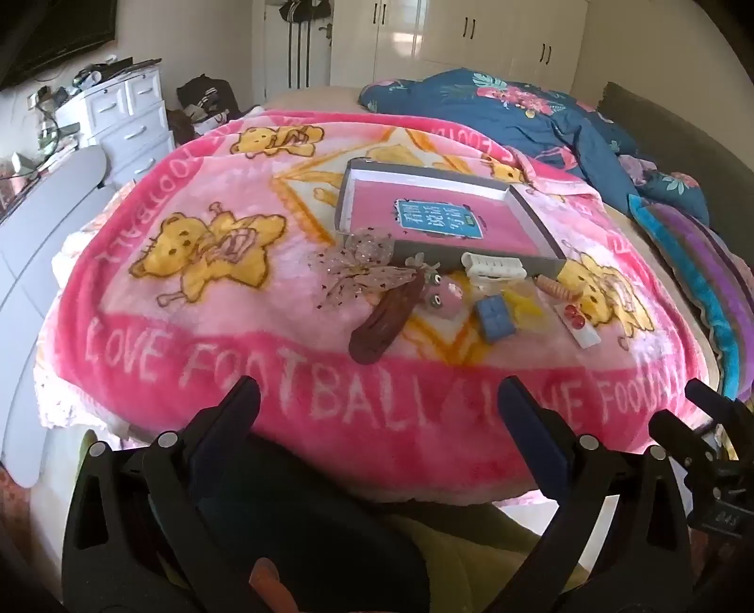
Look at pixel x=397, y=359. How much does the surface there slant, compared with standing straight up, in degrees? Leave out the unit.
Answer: 90
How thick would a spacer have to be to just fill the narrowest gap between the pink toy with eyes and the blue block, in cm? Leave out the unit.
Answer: 1.7
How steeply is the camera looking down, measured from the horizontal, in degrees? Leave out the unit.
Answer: 50
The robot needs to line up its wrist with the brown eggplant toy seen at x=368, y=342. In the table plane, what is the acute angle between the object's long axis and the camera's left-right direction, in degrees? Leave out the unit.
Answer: 58
